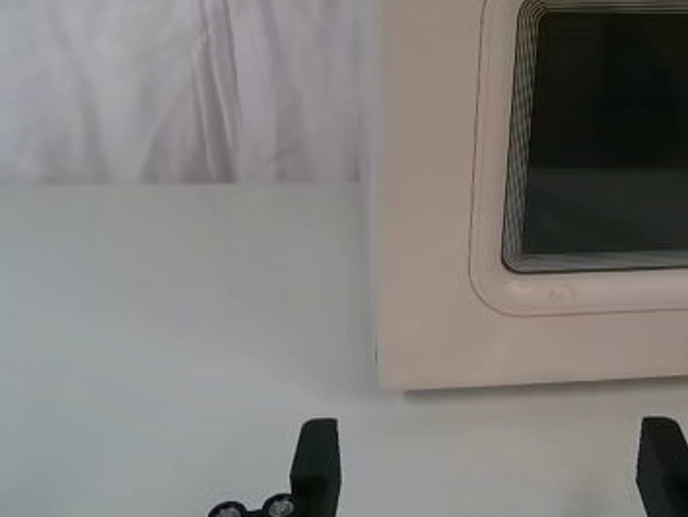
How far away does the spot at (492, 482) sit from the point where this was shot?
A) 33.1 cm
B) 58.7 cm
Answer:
A)
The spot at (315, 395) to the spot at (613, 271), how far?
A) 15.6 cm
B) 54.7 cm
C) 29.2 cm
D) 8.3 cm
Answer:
A)
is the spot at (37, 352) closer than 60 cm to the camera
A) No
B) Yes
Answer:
B)
